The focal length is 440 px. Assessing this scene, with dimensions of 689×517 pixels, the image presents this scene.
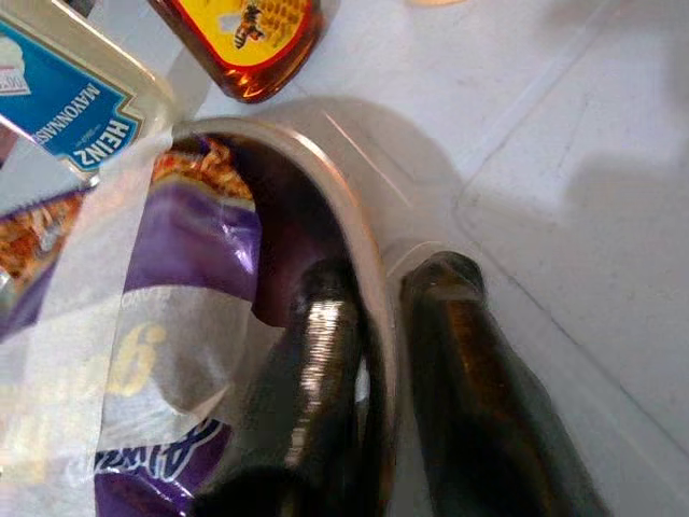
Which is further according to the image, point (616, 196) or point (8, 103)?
point (8, 103)

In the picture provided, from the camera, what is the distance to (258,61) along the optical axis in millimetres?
160

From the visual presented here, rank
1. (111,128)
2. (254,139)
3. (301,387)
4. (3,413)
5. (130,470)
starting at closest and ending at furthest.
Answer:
(301,387), (130,470), (3,413), (254,139), (111,128)

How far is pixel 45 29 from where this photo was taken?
0.15m

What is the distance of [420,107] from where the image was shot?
0.421 feet

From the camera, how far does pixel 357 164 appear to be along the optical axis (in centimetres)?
13.1

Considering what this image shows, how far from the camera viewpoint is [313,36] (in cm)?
16.6

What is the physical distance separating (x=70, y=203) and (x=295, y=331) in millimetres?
110

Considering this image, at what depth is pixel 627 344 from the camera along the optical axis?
8.0cm

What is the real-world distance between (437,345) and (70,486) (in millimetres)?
79

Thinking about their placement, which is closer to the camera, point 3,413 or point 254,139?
point 3,413

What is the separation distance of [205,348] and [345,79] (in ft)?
0.34

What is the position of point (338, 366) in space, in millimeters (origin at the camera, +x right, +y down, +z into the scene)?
(-1, 17, 65)

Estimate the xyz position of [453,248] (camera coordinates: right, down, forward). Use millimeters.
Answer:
(26, -1, 103)

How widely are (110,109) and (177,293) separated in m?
0.11

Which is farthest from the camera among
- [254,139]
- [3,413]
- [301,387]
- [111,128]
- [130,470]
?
[111,128]

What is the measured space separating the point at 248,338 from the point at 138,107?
128mm

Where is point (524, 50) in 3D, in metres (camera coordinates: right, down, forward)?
(0.048, -0.054, 0.116)

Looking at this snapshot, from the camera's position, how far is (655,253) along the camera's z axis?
0.276 feet

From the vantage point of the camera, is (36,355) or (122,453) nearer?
(122,453)

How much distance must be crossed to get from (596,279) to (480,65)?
0.226ft

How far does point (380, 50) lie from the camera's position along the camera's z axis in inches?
5.77

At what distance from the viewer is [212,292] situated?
10.5 centimetres
